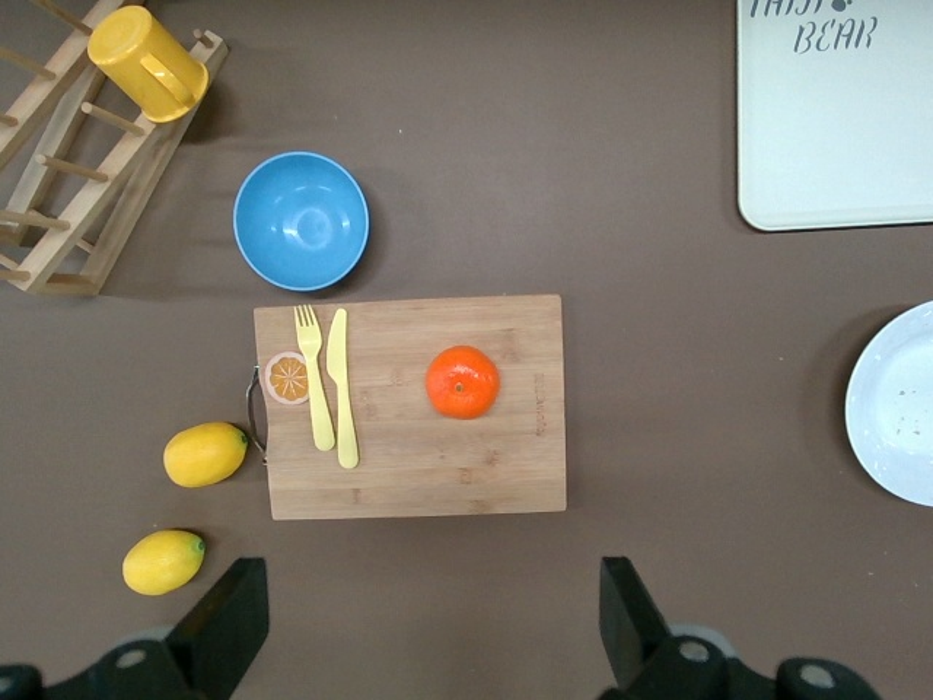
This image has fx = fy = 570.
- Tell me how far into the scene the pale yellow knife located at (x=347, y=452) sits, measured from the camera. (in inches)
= 24.2
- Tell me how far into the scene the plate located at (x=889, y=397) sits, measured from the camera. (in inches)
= 23.9
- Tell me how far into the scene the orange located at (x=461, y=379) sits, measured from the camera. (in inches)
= 21.8
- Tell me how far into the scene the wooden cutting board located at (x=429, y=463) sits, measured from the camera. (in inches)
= 24.3
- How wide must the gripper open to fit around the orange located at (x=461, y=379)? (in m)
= 0.073
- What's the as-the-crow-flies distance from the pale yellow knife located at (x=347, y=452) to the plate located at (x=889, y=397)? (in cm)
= 59.2
